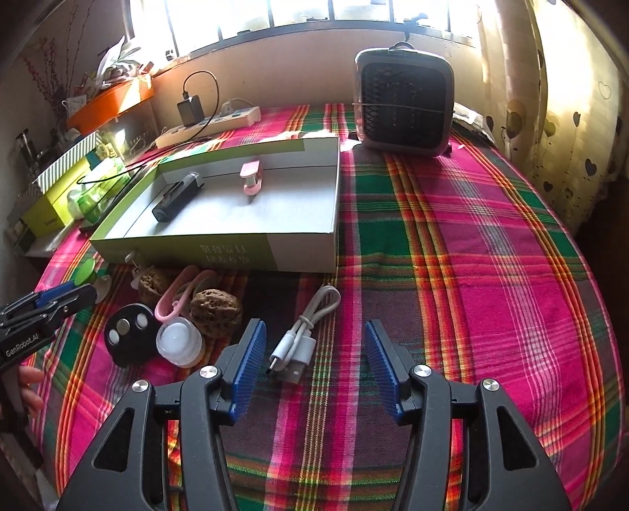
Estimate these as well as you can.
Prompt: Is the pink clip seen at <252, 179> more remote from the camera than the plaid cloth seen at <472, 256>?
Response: Yes.

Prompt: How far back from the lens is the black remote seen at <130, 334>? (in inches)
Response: The black remote seen at <130, 334> sits about 4.7 inches away.

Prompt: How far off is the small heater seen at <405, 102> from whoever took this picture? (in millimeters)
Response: About 204 millimeters.

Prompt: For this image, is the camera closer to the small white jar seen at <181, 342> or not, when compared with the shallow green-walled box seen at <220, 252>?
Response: Yes.

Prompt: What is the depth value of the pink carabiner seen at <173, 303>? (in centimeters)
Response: Around 13.5 centimeters.

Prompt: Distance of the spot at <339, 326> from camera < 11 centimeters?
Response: No.

